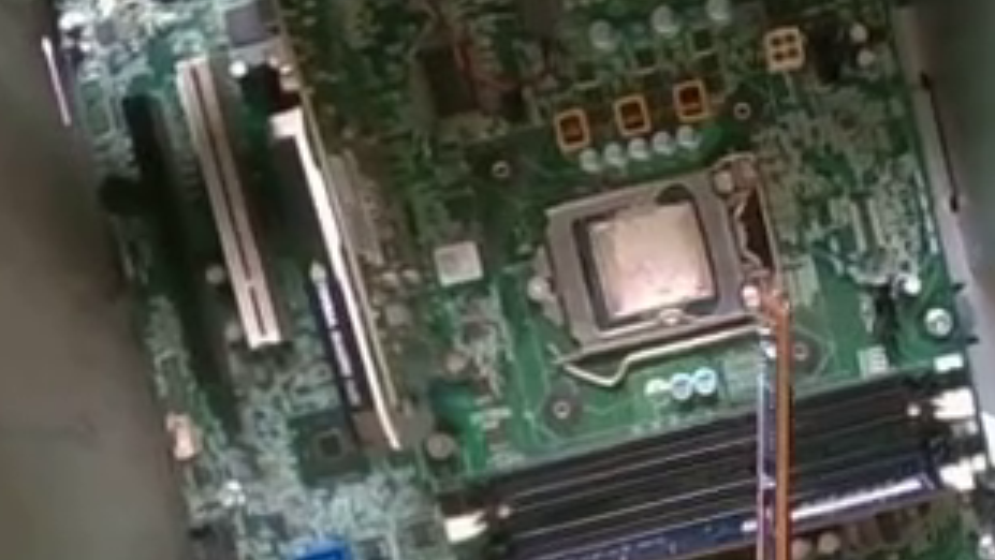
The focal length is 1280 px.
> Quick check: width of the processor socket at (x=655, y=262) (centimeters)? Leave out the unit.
4.6
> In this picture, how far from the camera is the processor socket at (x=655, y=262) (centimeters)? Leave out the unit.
38.3
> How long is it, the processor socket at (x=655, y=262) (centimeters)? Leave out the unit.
6.6
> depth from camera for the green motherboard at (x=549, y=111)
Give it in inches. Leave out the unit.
15.1
